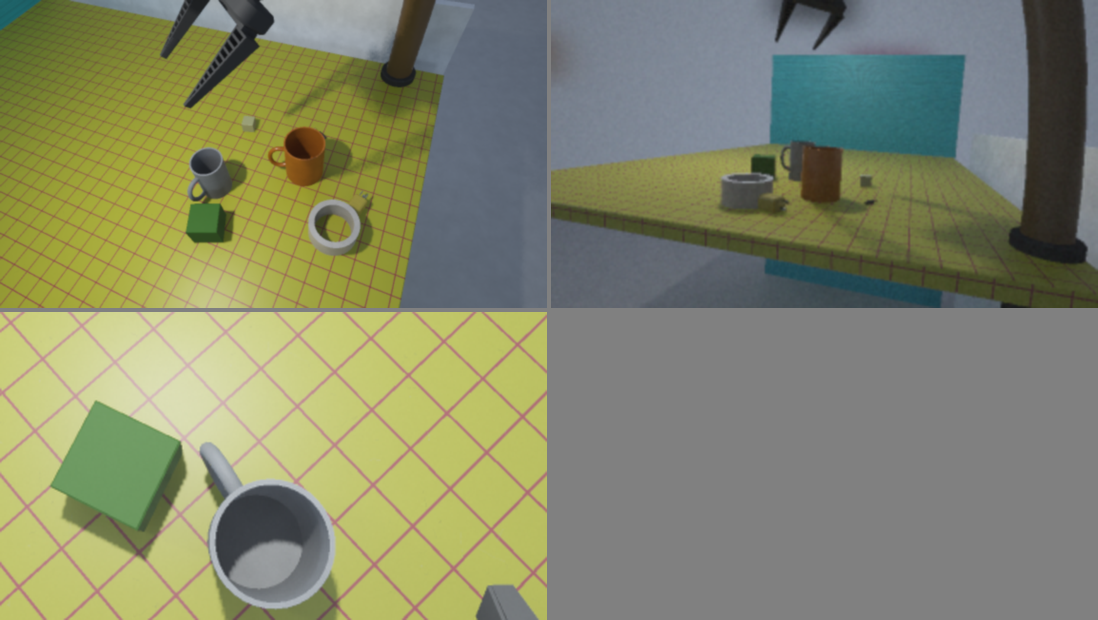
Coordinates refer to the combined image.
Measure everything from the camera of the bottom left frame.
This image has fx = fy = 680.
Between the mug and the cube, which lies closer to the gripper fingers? cube
